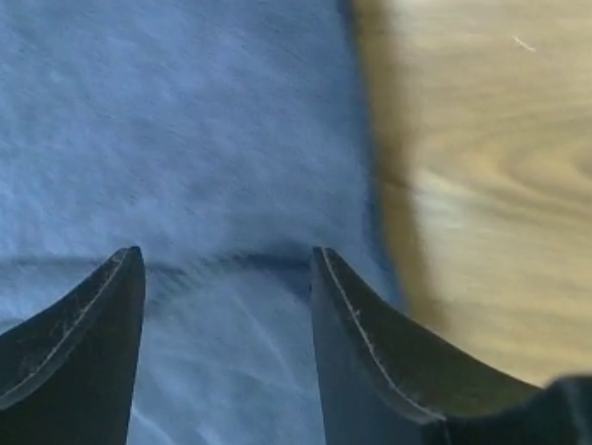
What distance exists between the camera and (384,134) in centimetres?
19.8

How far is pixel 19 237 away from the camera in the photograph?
276 millimetres

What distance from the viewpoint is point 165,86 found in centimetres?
22.1

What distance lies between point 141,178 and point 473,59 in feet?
0.395

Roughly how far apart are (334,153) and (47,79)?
115 millimetres

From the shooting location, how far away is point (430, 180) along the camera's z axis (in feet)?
0.648

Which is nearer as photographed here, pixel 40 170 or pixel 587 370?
pixel 587 370

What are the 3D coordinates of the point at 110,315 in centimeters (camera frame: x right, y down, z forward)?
(-3.1, 1.6, 11.3)

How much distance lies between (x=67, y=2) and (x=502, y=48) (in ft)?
0.480

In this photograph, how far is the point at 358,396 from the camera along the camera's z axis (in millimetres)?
87

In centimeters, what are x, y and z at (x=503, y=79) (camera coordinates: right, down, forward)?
(5.5, -3.8, 18.0)

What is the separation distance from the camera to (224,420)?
260 mm

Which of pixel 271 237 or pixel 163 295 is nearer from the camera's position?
pixel 271 237

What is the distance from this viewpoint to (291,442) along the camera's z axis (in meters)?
0.251

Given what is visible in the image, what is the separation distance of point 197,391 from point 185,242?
62mm

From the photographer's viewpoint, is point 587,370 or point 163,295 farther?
point 163,295

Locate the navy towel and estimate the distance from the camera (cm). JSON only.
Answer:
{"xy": [43, 19], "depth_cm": 23.3}

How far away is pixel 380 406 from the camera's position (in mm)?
72
